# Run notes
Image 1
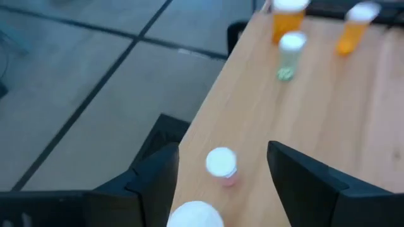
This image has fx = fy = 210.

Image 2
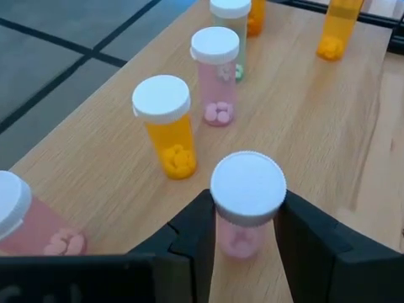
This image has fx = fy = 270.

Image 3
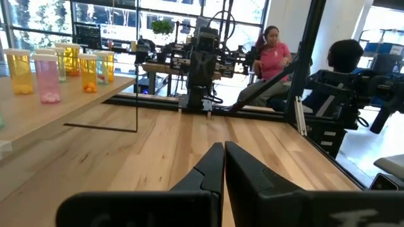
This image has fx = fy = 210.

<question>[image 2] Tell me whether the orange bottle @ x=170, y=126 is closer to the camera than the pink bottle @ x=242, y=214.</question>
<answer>No</answer>
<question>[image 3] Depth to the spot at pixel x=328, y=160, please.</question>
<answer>0.537 m or so.</answer>
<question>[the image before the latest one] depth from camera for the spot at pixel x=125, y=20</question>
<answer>Depth: 2.097 m.</answer>
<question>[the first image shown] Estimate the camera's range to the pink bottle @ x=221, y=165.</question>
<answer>It's about 0.180 m away.</answer>
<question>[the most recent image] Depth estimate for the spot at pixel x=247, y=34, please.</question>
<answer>It's roughly 4.322 m from the lens.</answer>
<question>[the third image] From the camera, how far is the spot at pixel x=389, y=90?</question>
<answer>It's roughly 0.695 m from the lens.</answer>
